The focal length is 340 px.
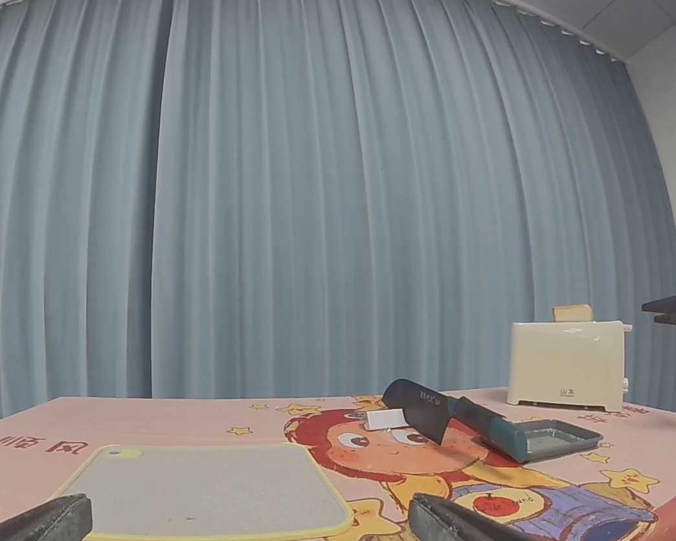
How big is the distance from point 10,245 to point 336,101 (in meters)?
1.47

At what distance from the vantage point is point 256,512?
0.21 metres

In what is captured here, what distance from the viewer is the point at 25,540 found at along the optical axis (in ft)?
0.12

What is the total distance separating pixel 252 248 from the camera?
1209 millimetres

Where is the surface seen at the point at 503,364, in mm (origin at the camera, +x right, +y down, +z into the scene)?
(727, 370, 1415)

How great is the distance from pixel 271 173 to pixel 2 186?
1154mm

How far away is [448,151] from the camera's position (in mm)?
1498

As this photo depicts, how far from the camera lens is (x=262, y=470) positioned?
0.30 m

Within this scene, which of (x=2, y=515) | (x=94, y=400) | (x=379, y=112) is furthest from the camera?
(x=379, y=112)

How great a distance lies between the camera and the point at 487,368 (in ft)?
4.57

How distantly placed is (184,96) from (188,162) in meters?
0.31

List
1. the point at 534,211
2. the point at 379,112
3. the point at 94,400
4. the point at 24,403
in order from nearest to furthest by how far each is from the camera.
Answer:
1. the point at 94,400
2. the point at 24,403
3. the point at 379,112
4. the point at 534,211

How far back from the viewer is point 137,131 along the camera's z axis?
3.777 ft

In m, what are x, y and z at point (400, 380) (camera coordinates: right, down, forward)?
(0.101, 0.165, 0.513)

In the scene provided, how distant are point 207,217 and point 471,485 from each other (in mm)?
1140

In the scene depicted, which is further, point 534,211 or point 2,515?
point 534,211

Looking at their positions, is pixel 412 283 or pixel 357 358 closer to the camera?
pixel 357 358

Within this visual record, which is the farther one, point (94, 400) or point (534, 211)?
point (534, 211)

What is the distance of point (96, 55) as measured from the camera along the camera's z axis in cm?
118.5

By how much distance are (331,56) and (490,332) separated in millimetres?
1364

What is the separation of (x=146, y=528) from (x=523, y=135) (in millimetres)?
2026

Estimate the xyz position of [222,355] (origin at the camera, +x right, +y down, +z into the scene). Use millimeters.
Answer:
(-398, 296, 1110)

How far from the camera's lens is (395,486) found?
285 millimetres
